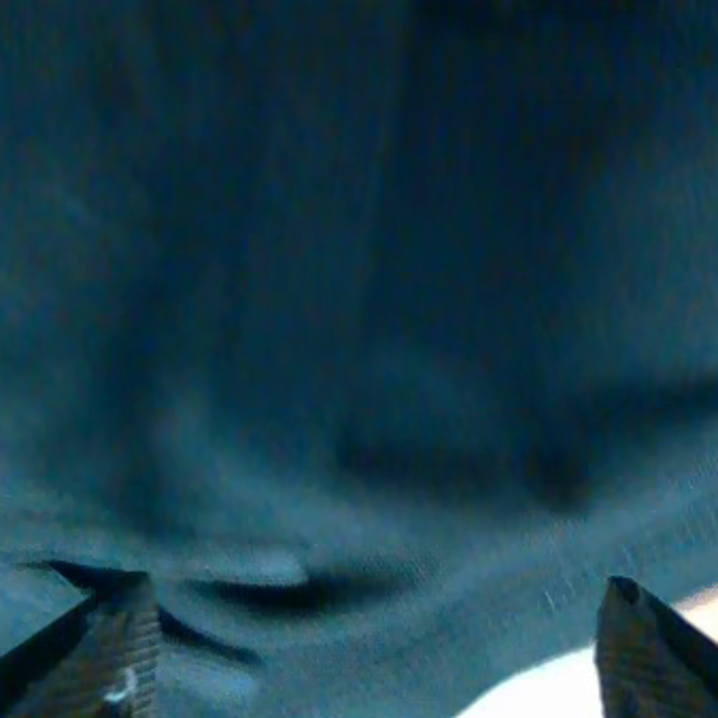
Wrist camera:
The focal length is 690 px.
> What's the distance between the gripper's fingertips and the dark cloth at pixel (381, 315) in inches? No need to be exact.
About 2 inches straight-line.
